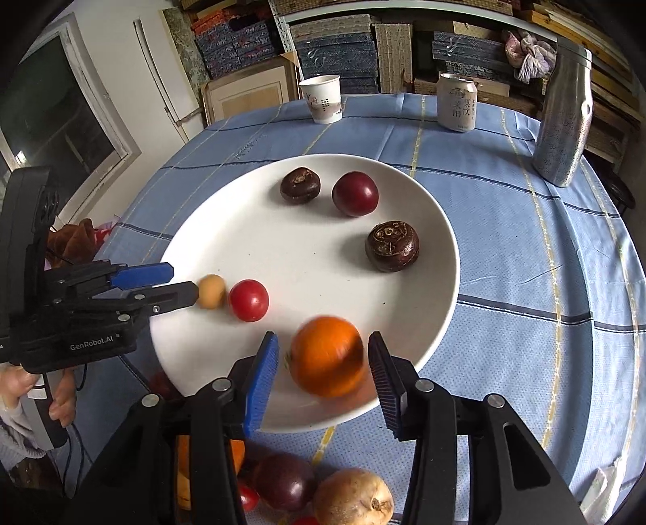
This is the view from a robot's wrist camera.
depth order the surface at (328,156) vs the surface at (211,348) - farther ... surface at (328,156)
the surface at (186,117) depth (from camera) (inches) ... 43.6
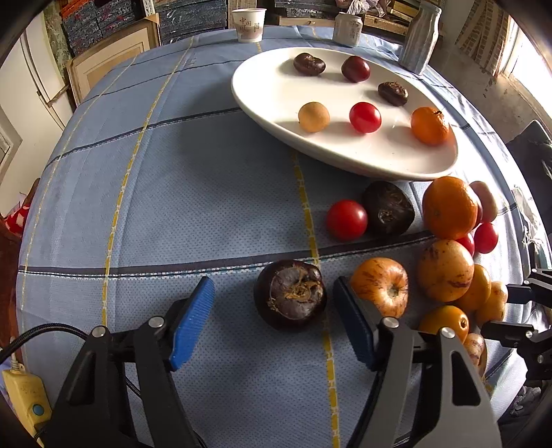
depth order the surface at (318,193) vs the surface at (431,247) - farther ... surface at (318,193)
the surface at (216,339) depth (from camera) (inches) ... 4.4
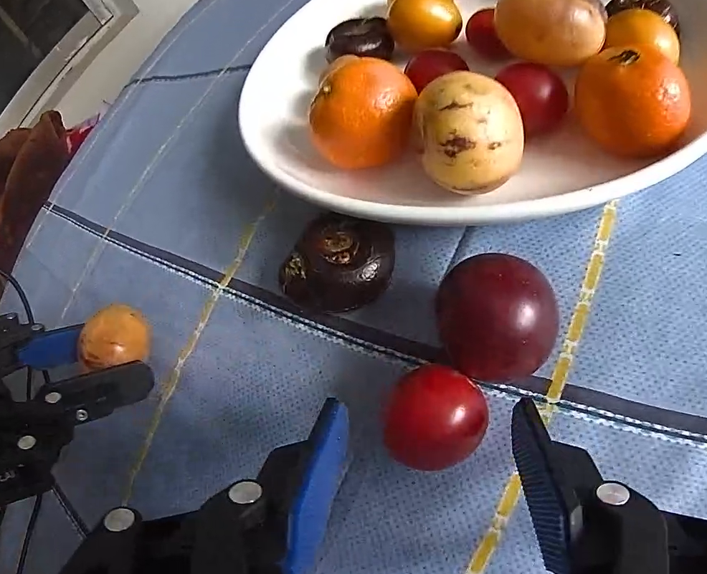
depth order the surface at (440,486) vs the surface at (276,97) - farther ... surface at (276,97)
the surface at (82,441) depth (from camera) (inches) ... 8.5
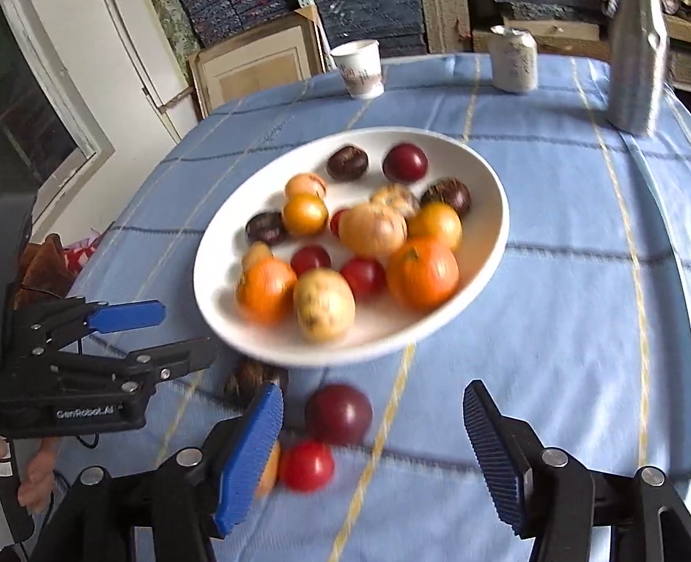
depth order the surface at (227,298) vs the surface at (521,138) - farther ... surface at (521,138)
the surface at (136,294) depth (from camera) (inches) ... 14.3
